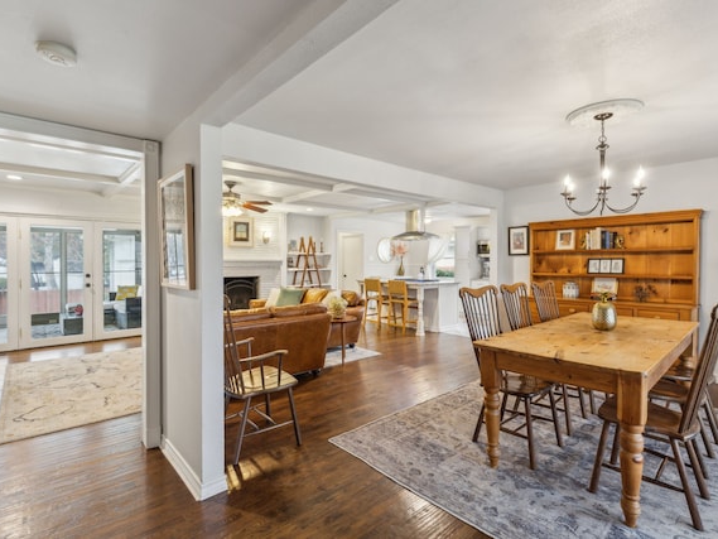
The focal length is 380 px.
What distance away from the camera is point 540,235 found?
16.9 feet

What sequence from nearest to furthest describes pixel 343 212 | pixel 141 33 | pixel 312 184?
pixel 141 33 → pixel 312 184 → pixel 343 212

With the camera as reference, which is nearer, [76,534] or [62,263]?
[76,534]

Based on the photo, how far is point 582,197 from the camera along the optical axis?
190 inches

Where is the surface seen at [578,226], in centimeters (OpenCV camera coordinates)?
(273, -53, 478)

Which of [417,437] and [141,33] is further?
[417,437]

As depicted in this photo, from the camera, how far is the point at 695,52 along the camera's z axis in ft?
6.09

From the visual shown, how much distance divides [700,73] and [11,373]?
22.0 ft

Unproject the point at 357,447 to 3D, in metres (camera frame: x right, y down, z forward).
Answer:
(-0.01, 1.25, 2.70)

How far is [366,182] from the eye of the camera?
144 inches

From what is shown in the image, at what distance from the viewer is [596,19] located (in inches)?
62.9

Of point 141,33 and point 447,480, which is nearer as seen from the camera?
point 141,33

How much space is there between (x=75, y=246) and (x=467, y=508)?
661 centimetres

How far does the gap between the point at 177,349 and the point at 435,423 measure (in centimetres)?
203

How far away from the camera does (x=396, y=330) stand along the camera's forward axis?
709cm

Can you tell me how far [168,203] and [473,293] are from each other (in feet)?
7.24

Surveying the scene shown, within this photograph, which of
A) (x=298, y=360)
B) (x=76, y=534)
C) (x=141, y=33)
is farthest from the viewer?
(x=298, y=360)

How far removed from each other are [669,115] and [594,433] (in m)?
2.35

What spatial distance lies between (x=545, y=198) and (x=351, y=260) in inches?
214

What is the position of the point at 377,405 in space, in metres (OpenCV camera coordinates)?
(0.17, 1.23, 3.48)

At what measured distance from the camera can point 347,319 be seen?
5.13 metres

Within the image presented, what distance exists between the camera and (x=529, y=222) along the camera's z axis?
206 inches

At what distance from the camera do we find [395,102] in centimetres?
241
